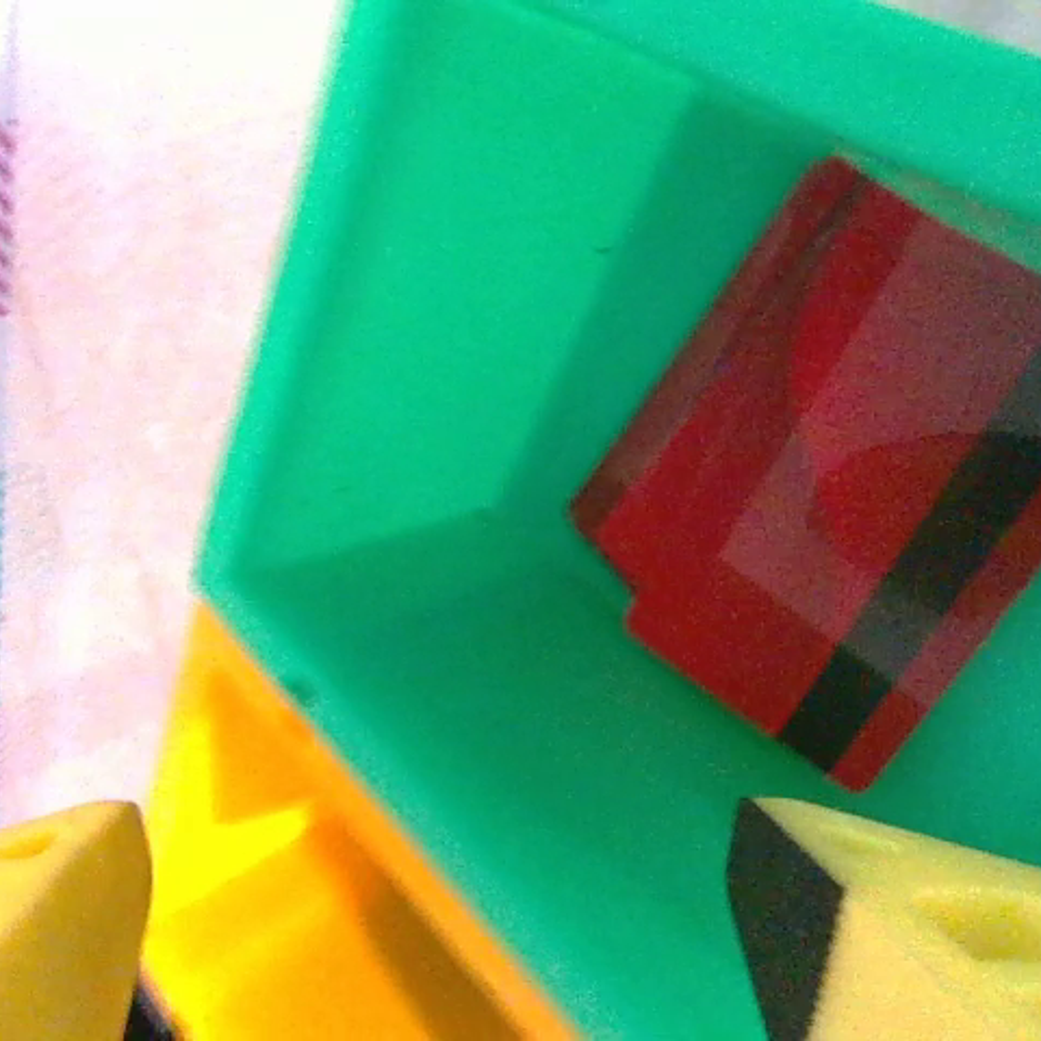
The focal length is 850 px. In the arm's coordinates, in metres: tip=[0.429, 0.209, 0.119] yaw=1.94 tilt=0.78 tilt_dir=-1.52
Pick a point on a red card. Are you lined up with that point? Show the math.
Red card: pixel (870, 499)
Going straight down, the gripper lands at: (778, 623)
Offset right in the picture ≈ 0.014 m
Offset up in the picture ≈ 0.025 m
Picture right, in the arm's axes = (cos(yaw), sin(yaw)) = (cos(1.94), sin(1.94)) = (-0.361, 0.933)
Picture up, in the arm's axes = (-sin(yaw), cos(yaw)) = (-0.933, -0.361)
Move = offset right · picture right + offset up · picture up = 0.014 · (-0.361, 0.933) + 0.025 · (-0.933, -0.361) = (-0.028, 0.004) m
Target = tip + move = (0.429, 0.209) + (-0.028, 0.004) = (0.401, 0.213) m
Distance to move = √((-0.028)² + 0.004²) = 0.028 m
Lined up (within 0.02 m)? 0.028 ≥ 0.02, so no
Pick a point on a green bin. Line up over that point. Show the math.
Green bin: pixel (393, 391)
Going straight down, the gripper lands at: (778, 623)
Offset right in the picture ≈ -0.057 m
Offset up in the picture ≈ 0.043 m
Picture right, in the arm's axes = (cos(yaw), sin(yaw)) = (cos(1.94), sin(1.94)) = (-0.361, 0.933)
Picture up, in the arm's axes = (-sin(yaw), cos(yaw)) = (-0.933, -0.361)
Move = offset right · picture right + offset up · picture up = -0.057 · (-0.361, 0.933) + 0.043 · (-0.933, -0.361) = (-0.020, -0.069) m
Target = tip + move = (0.429, 0.209) + (-0.020, -0.069) = (0.409, 0.140) m
Distance to move = √((-0.020)² + (-0.069)²) = 0.072 m
Lined up already (within 0.02 m)? 0.072 ≥ 0.02, so no
